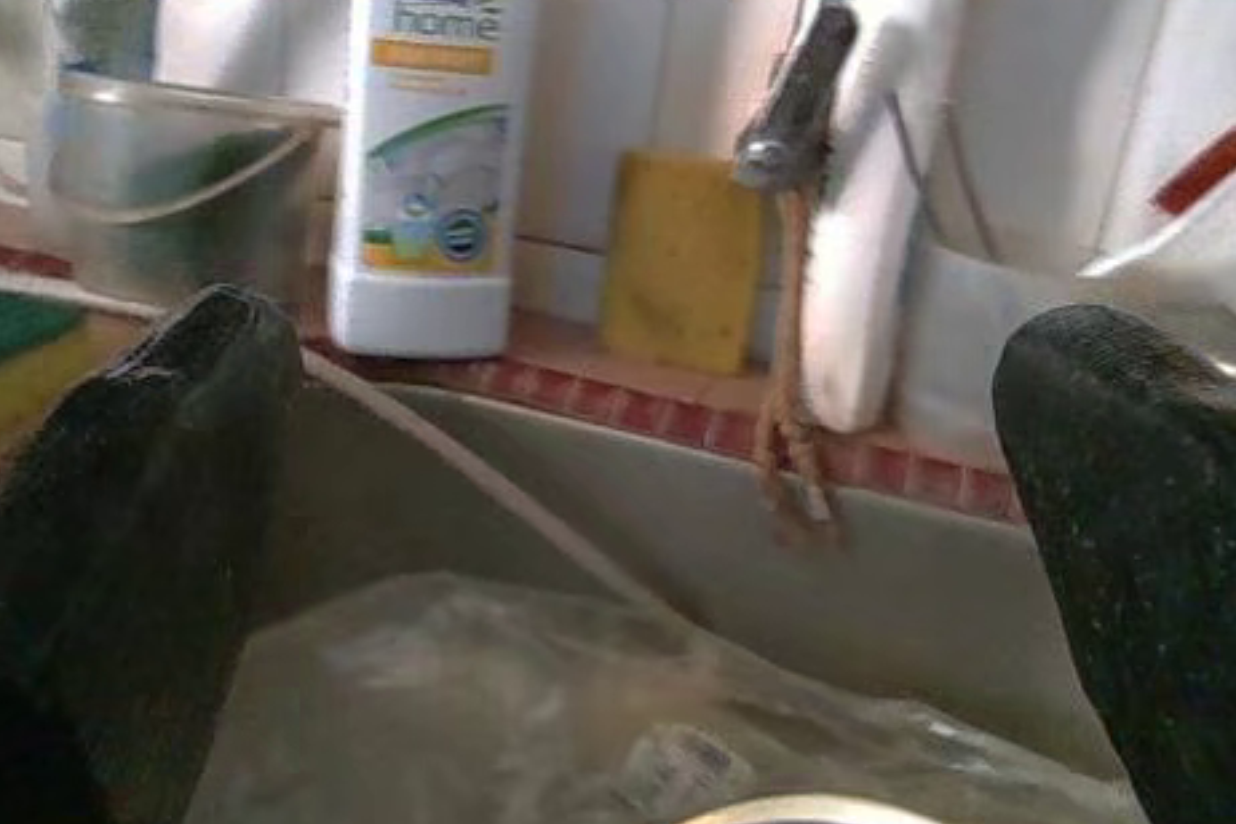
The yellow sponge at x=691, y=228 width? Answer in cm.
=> Something like 6.1 cm.
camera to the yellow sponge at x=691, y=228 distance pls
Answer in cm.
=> The yellow sponge at x=691, y=228 sits about 44.7 cm away.
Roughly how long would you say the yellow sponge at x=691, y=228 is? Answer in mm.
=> Estimated 87 mm.
